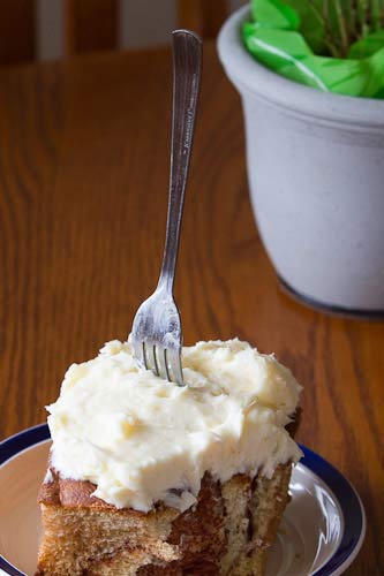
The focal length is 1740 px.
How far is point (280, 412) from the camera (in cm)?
76.3
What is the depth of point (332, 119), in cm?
91.9
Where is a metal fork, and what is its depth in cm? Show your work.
Location: (162, 303)
Opposite edges: (155, 372), (193, 33)
Size in pixels = √((193 - 155)² + (372 - 33)²) = 341 px
True size ≈ 15.3 cm
Distance = focal length · true size / size in pixels = 1740 · 15.3 / 341 = 78.1 cm
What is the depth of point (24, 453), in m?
0.815
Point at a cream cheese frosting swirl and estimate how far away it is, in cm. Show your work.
Location: (172, 422)
Opposite edges: (52, 438), (296, 403)
Size in pixels = √((296 - 52)² + (438 - 403)²) = 246 px
True size ≈ 10.5 cm
Distance = focal length · true size / size in pixels = 1740 · 10.5 / 246 = 74.3 cm
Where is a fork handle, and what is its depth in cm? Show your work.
Location: (180, 138)
Opposite edges: (168, 288), (189, 32)
Size in pixels = √((189 - 168)² + (288 - 32)²) = 257 px
True size ≈ 11.5 cm
Distance = focal length · true size / size in pixels = 1740 · 11.5 / 257 = 77.9 cm
